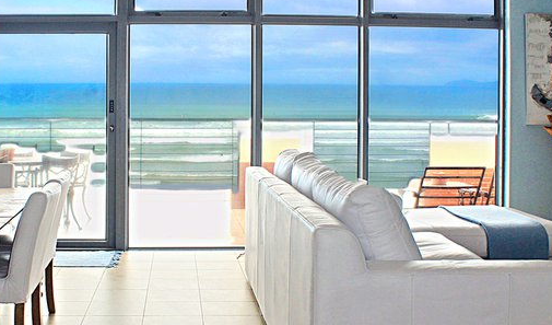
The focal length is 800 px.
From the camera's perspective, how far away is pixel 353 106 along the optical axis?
281 inches

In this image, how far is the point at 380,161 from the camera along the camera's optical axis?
23.5 ft

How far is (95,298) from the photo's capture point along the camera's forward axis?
16.1 feet

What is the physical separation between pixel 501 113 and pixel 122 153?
3327 millimetres

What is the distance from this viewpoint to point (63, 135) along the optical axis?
22.4 ft

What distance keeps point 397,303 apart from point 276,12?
4.60m

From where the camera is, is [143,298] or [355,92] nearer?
[143,298]

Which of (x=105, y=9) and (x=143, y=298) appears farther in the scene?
(x=105, y=9)

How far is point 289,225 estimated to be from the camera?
10.7ft

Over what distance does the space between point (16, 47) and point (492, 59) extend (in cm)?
416

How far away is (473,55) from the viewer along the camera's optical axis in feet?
23.9

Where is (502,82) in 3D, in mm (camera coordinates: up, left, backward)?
(691, -1964, -7224)

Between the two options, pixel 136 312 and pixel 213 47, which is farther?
pixel 213 47

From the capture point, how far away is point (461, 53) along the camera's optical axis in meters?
7.27

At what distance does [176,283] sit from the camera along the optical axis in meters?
5.40

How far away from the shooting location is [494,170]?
23.9ft

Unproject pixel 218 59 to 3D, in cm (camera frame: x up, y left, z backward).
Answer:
(89, 51, -696)

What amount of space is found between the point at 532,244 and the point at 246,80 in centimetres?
295

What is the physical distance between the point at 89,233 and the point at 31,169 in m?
0.76

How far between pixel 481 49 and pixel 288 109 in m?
1.80

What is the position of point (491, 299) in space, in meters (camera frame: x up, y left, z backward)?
(-0.46, -0.72, -2.74)
